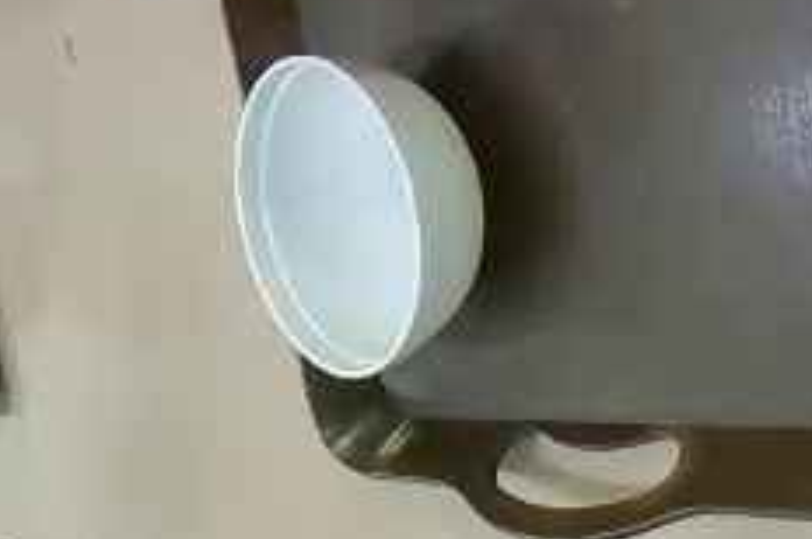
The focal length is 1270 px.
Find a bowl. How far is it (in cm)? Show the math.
Location: (351, 173)
Endpoints: (358, 68), (358, 376)
Size in pixels = 376 - 68 = 308 px
Real size ≈ 10.8 cm
Depth = focal length · real size / size in pixels = 1270 · 10.8 / 308 = 44.5 cm
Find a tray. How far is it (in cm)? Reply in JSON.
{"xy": [642, 43], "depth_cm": 36.3}
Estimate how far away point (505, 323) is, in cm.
44.8
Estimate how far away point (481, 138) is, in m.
0.437
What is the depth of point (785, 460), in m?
0.338
